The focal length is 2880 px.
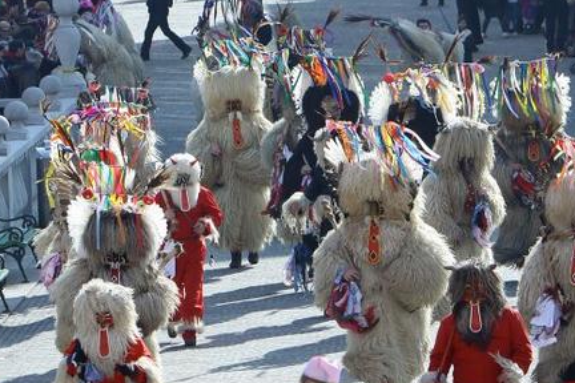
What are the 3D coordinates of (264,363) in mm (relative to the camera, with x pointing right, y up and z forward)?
(-163, -1206, 20171)

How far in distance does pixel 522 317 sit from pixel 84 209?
2.75 meters

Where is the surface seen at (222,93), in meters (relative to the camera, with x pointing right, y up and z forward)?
(-0.52, 0.78, 23.09)

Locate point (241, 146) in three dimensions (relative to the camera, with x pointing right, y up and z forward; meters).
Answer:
(-0.37, 0.36, 23.16)

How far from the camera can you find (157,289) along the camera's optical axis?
17.7 metres

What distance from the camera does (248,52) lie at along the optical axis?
2342 centimetres

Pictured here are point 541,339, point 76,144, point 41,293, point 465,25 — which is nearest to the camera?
point 541,339

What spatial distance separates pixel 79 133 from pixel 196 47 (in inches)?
724

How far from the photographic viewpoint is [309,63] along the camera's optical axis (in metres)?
22.7

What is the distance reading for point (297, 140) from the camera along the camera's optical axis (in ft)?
74.3

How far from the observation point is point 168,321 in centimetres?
1803

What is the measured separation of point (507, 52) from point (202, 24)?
8008 millimetres

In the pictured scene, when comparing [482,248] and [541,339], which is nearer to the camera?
[541,339]

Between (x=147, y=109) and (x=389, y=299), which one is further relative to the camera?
(x=147, y=109)

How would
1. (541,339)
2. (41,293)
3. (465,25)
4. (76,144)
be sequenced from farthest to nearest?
(465,25) > (41,293) > (76,144) > (541,339)

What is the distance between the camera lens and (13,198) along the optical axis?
1026 inches

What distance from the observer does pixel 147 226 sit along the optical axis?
17572mm

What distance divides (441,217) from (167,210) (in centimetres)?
196

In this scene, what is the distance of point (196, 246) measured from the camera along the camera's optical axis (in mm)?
20816

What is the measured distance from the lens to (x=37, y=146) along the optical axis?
2721 centimetres

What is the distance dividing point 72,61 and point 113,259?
44.4 ft

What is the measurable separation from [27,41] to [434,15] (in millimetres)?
10864

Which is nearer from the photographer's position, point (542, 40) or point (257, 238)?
point (257, 238)
